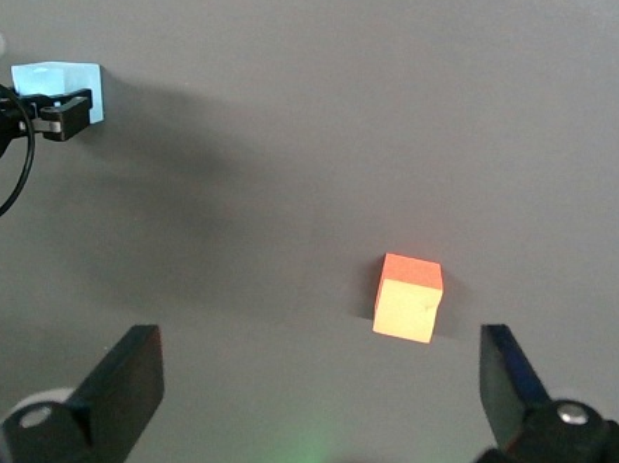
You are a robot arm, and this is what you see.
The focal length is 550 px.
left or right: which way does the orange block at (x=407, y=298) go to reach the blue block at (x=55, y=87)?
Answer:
left
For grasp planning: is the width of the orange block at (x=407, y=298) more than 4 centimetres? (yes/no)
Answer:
yes
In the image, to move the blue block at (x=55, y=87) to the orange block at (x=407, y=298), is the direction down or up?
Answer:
down
